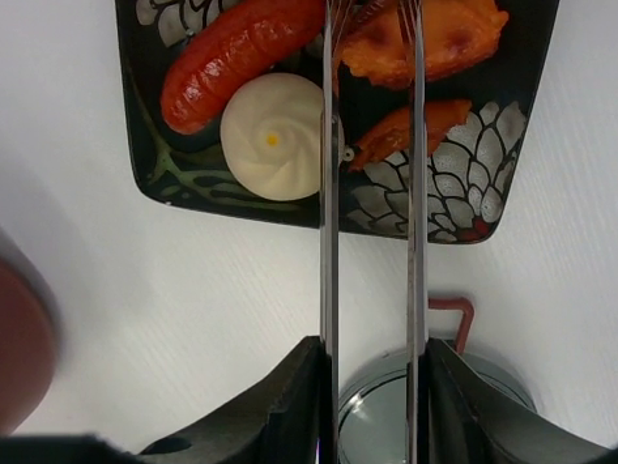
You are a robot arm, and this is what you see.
Quick one: fingertip distance to the black flowered tray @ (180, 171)? Answer: 0.170 m
Distance the end effector must still advance to draw even with the food @ (278, 18)? Answer: 0.146 m
how much left or right till im lined up with the food @ (278, 18) Answer: left: 0.041 m
